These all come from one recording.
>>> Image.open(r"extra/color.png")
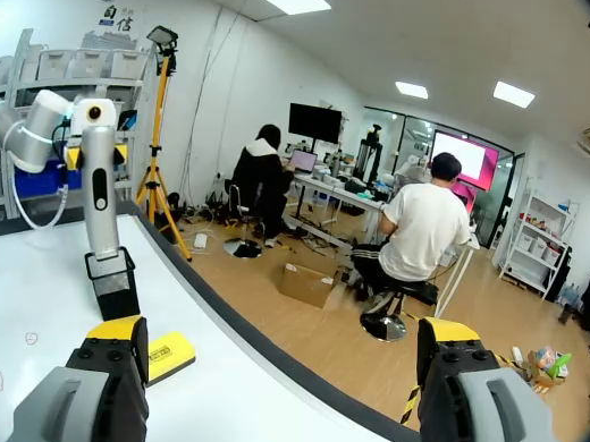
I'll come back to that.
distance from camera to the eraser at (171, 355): 0.25 m
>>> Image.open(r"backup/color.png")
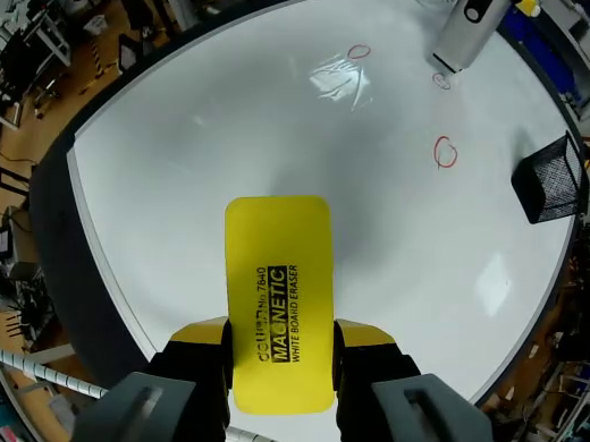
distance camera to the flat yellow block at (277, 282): 0.09 m
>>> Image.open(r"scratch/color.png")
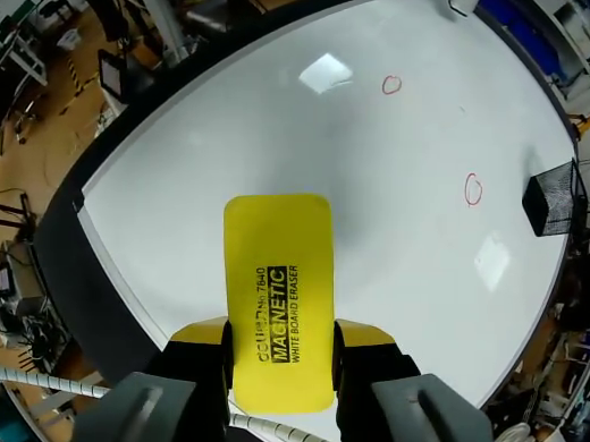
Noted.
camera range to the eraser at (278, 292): 0.09 m
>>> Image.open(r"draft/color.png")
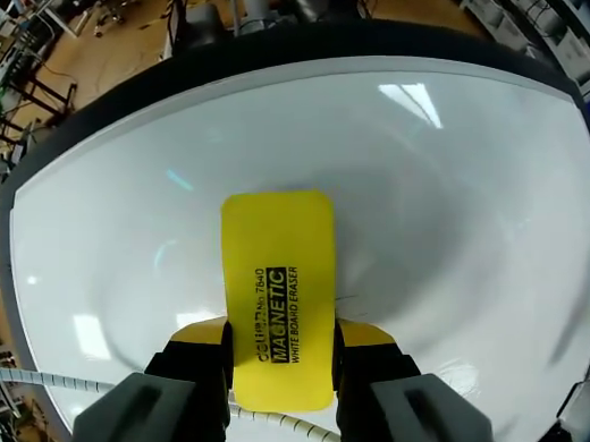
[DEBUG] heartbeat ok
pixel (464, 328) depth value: 0.12 m
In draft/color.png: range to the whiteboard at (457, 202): 0.13 m
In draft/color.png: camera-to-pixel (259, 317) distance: 0.09 m
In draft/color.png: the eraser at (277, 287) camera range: 0.09 m
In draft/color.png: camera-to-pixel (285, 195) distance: 0.10 m
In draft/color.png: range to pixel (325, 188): 0.13 m
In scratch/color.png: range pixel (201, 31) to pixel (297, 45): 0.97 m
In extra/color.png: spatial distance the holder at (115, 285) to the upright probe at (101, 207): 0.12 m
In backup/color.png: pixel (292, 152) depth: 0.21 m
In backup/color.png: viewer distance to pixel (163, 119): 0.21 m
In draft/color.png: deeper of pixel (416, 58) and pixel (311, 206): Pixel (416, 58)
